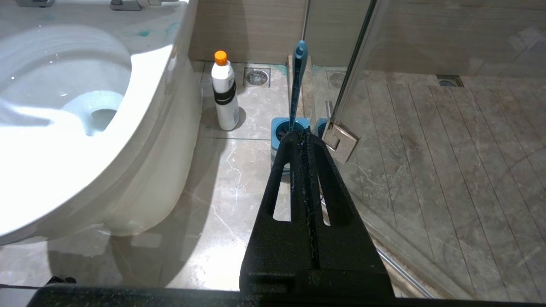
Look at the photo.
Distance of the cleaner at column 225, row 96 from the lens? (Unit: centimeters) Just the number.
70.2

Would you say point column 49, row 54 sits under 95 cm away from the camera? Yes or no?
Yes

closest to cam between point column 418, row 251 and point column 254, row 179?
point column 418, row 251

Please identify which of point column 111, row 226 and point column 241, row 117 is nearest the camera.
point column 111, row 226

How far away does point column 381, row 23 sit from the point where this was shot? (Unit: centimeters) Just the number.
31.9

